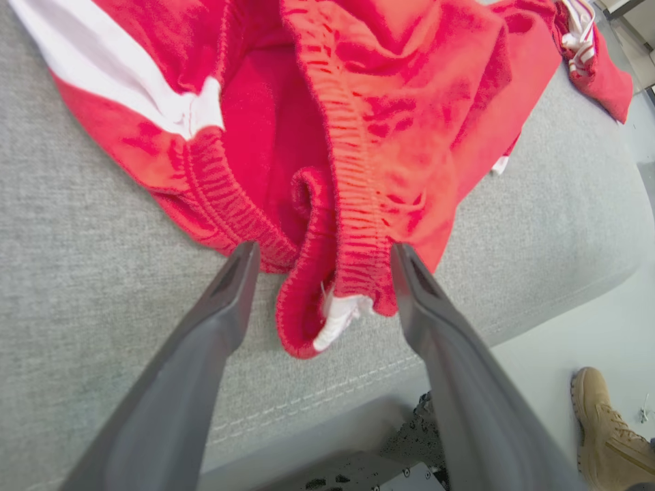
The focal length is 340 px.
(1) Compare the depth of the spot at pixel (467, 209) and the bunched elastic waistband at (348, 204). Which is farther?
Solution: the spot at pixel (467, 209)
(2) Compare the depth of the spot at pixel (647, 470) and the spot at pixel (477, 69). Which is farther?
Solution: the spot at pixel (647, 470)
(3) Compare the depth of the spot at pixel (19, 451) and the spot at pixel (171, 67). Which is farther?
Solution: the spot at pixel (171, 67)
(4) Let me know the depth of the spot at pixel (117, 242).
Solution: about 107 mm
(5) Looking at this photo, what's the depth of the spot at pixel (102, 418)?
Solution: about 104 mm
